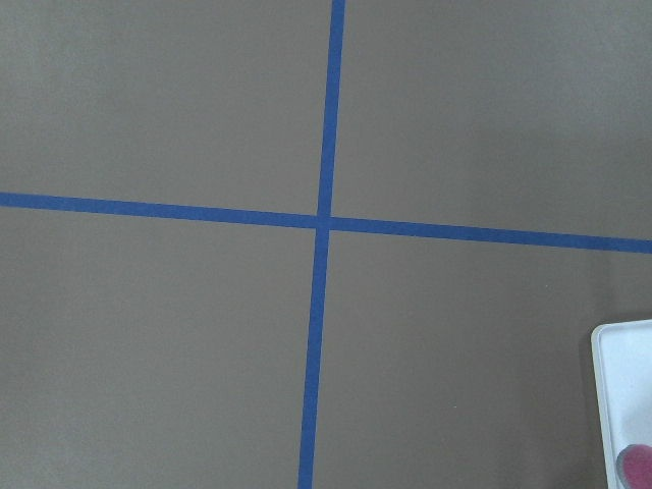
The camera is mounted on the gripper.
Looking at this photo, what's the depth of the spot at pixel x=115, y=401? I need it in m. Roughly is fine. approximately 0.33 m
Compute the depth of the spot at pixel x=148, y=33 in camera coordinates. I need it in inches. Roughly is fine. approximately 14 in
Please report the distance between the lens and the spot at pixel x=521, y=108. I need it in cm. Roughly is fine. approximately 36 cm
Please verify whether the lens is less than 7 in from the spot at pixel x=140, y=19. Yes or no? no
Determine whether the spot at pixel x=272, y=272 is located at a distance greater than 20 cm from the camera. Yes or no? yes
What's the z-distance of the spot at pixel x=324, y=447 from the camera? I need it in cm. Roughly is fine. approximately 33 cm
